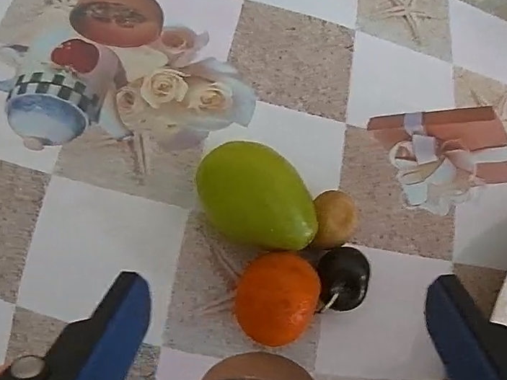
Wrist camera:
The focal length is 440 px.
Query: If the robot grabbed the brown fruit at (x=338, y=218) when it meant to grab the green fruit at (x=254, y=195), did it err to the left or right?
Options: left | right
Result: right
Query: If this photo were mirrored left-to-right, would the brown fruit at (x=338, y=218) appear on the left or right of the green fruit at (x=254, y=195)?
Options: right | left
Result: left
